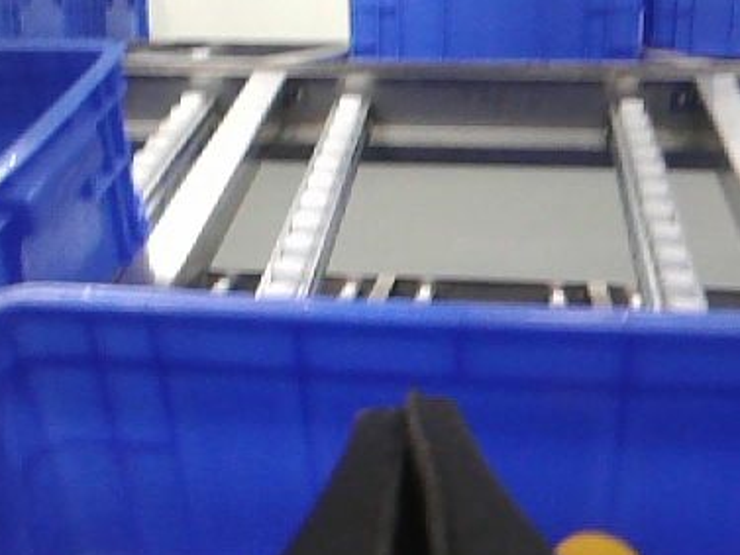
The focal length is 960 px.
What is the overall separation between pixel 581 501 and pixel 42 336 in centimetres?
25.6

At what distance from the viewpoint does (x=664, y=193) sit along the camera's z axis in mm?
851

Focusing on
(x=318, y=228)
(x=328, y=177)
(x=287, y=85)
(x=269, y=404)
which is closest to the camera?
(x=269, y=404)

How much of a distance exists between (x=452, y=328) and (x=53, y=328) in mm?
177

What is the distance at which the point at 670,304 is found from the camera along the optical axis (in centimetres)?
68.7

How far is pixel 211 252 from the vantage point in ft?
2.605

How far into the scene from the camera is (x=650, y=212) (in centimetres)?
81.3

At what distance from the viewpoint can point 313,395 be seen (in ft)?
1.432

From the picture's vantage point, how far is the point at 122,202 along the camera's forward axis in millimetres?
727

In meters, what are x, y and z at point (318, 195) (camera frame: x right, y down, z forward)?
(-0.046, -0.074, 0.865)

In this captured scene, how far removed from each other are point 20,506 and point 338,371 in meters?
0.166

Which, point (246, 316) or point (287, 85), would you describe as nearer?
point (246, 316)

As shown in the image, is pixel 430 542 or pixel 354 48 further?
pixel 354 48

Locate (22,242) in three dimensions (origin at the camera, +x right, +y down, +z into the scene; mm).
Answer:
(-202, -21, 568)

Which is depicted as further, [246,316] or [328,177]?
[328,177]

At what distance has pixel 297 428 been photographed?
0.449 metres

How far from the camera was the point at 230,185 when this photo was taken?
862 mm

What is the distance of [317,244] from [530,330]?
390 mm

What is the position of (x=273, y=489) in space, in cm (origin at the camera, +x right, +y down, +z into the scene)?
(-4.6, 10.1, 47.2)

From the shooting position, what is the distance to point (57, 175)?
1.985 feet

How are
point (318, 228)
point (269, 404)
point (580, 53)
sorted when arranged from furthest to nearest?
point (580, 53), point (318, 228), point (269, 404)

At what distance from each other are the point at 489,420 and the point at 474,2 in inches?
43.56

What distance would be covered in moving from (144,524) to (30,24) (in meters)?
1.243
